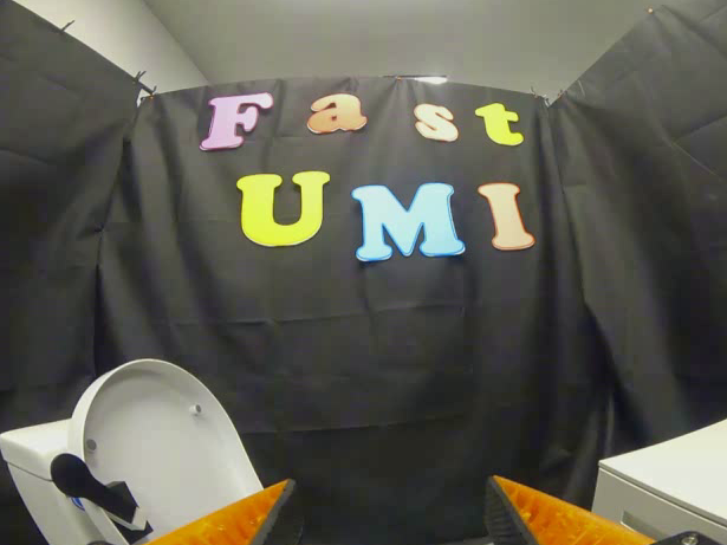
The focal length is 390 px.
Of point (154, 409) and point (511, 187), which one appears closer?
point (154, 409)

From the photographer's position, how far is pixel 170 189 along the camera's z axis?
120.3 cm

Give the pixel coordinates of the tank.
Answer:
(27,461)

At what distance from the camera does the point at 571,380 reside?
1.095m

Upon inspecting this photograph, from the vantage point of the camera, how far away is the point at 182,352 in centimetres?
106.1

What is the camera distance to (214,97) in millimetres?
1365

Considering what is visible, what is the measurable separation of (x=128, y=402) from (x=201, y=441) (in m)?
0.158

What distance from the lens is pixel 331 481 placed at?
99.3 centimetres

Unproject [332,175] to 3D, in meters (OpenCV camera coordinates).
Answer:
(-0.110, -0.387, 1.306)

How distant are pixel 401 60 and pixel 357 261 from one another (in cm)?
164.5

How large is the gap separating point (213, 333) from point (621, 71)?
191.2 cm

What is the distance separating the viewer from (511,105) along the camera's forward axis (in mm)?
1517

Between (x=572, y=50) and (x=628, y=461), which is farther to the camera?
(x=572, y=50)

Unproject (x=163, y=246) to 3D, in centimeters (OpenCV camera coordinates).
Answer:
(-64.7, -11.5, 114.2)

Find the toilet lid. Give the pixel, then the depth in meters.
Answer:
(163, 449), 0.417 meters

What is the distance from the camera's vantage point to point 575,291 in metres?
1.190

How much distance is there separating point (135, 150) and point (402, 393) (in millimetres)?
1372

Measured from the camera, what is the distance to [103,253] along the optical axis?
1084 millimetres

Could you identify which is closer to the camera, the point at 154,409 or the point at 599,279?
the point at 154,409
